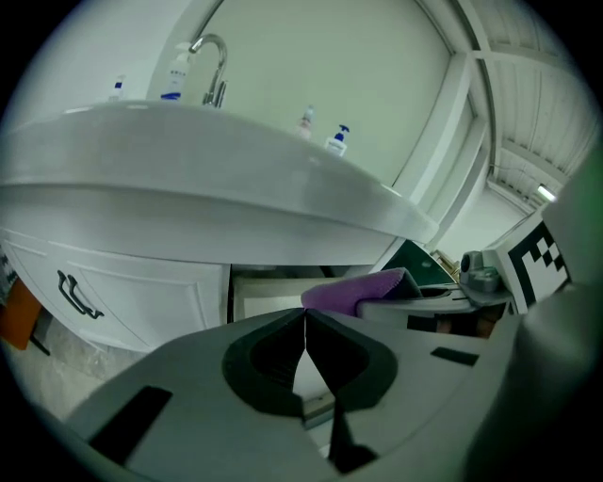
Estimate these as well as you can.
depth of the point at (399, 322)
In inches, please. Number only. 3.7
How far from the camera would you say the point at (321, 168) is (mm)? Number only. 83
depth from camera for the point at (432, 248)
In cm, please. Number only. 200.8
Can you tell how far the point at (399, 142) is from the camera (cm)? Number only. 83.0
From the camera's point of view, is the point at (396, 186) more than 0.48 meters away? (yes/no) yes
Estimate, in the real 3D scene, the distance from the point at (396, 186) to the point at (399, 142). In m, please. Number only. 0.370
